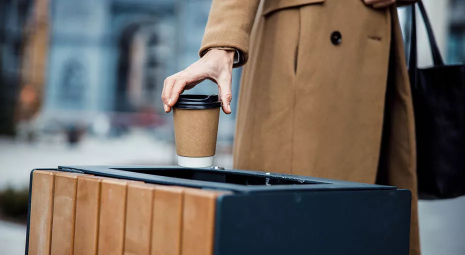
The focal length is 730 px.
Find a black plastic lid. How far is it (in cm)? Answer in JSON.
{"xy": [198, 101], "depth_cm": 135.5}
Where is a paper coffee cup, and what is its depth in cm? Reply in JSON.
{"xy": [196, 129], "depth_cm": 136.8}
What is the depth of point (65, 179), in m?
1.301
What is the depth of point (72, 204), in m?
1.284
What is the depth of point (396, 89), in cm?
176.5
